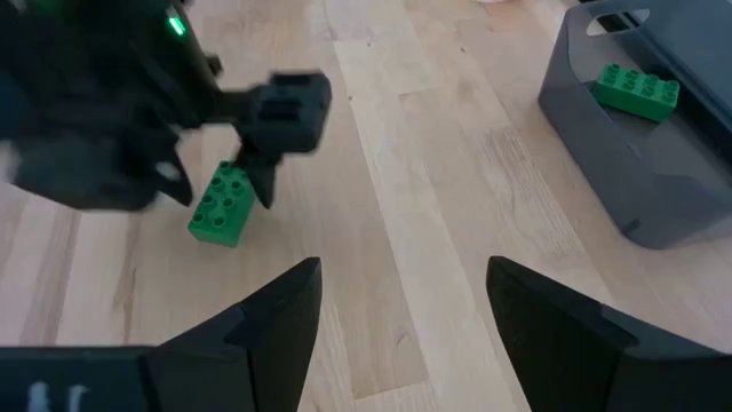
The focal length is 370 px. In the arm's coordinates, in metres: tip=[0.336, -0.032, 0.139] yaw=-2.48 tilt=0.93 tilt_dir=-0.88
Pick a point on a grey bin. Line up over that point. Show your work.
Grey bin: pixel (661, 195)
Going straight down, the gripper lands at: (390, 364)
Error right in the image: about 0.173 m
Error up in the image: about 0.091 m
Image right, in the arm's axes = (cos(yaw), sin(yaw)) = (cos(-2.48), sin(-2.48)) = (-0.789, -0.614)
Image up, in the arm's axes = (-sin(yaw), cos(yaw)) = (0.614, -0.789)
Move = error right * image right + error up * image up = 0.173 * (-0.789, -0.614) + 0.091 * (0.614, -0.789) = (-0.081, -0.178) m
Target = tip + move = (0.336, -0.032) + (-0.081, -0.178) = (0.255, -0.210) m
Length of the move = sqrt((-0.081)^2 + (-0.178)^2) = 0.196 m
Lined up to begin with (within 0.02 m)? 0.196 >= 0.02, so no
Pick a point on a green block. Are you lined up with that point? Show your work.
Green block: pixel (227, 200)
Going straight down, the gripper lands at: (390, 364)
Error right in the image: about -0.111 m
Error up in the image: about 0.099 m
Image right, in the arm's axes = (cos(yaw), sin(yaw)) = (cos(-2.48), sin(-2.48)) = (-0.789, -0.614)
Image up, in the arm's axes = (-sin(yaw), cos(yaw)) = (0.614, -0.789)
Move = error right * image right + error up * image up = -0.111 * (-0.789, -0.614) + 0.099 * (0.614, -0.789) = (0.148, -0.010) m
Target = tip + move = (0.336, -0.032) + (0.148, -0.010) = (0.484, -0.042) m
Length of the move = sqrt(0.148^2 + (-0.010)^2) = 0.148 m
Lined up (within 0.02 m)? 0.148 >= 0.02, so no
